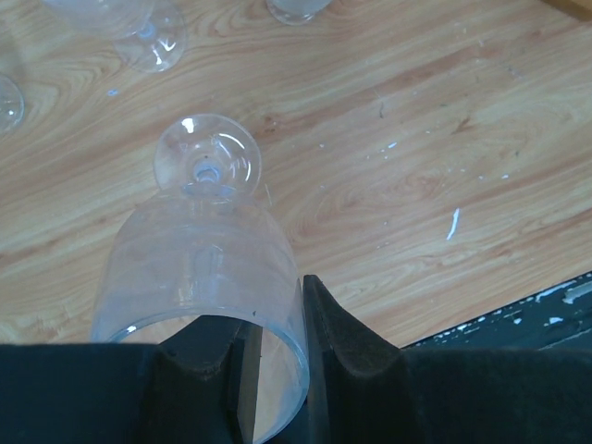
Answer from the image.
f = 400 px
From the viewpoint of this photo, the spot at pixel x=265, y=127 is 15 inches away.
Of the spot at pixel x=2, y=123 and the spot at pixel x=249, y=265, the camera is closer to the spot at pixel x=249, y=265.
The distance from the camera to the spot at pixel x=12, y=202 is 15 inches.
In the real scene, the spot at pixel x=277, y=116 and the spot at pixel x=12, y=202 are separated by 11 inches, point to point.
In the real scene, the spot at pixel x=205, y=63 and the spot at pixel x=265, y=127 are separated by 3 inches, point to point.
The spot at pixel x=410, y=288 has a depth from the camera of 17 inches.
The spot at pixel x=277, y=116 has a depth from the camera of 15 inches.
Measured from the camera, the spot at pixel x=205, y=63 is 15 inches away.
